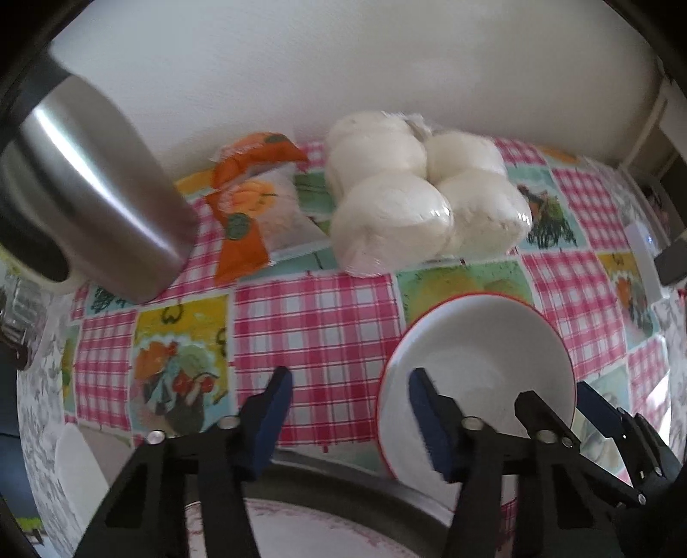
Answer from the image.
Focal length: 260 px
**I'd like the distance from the camera to the point at <393, 309>. Answer in centimetres. Round it. Don't use digits.**
nineteen centimetres

**is the point at <298, 470> nearer to camera compared to the point at <424, 104>
True or false?**
true

**Looking at this photo, is the point at <197, 165> or the point at <472, 358> farther from where the picture was taken?**
the point at <197, 165>

**Need depth of the point at <305, 345> from the camera. Answer in centimetres. Round it. Don't use digits.**
eighteen centimetres

**So how far away from us is the point at <352, 402> in this picture? Answer in centimetres. Round it. Don't use digits.**
seventeen centimetres

